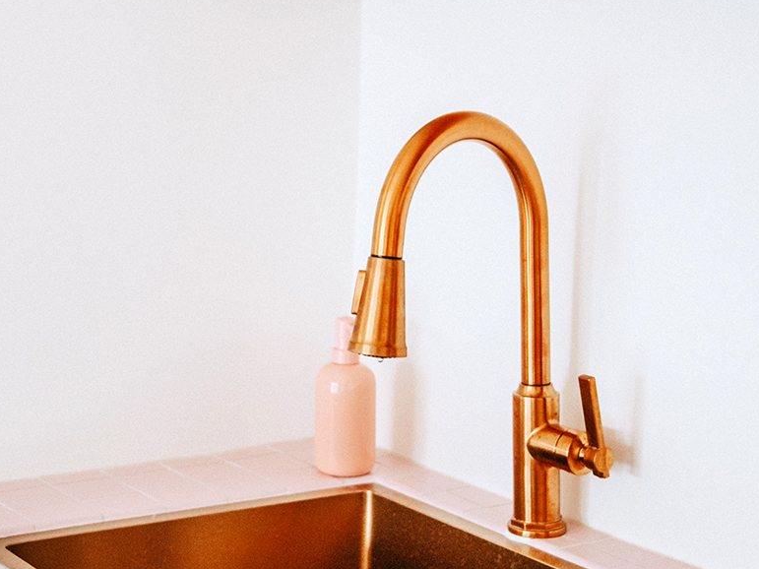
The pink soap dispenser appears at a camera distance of 2.27 m.
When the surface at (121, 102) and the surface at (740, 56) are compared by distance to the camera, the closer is the surface at (740, 56).
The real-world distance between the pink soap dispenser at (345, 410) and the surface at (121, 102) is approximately 0.39 m.
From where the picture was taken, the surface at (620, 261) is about 2.09 m away.
